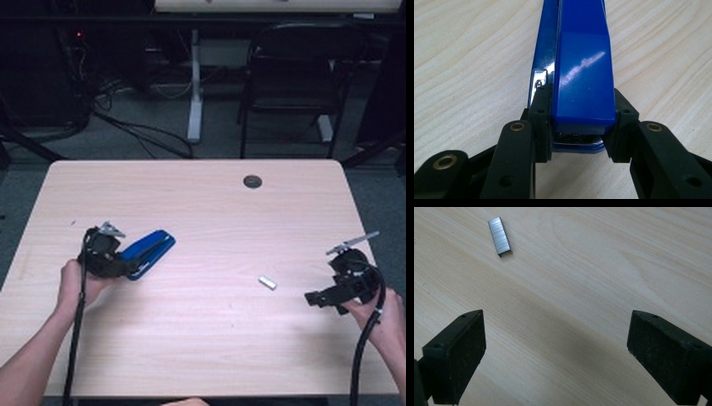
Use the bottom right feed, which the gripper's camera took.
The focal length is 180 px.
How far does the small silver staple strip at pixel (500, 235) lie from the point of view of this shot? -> Roughly 16.4 centimeters.
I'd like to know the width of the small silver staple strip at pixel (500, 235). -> Roughly 1.3 centimeters.
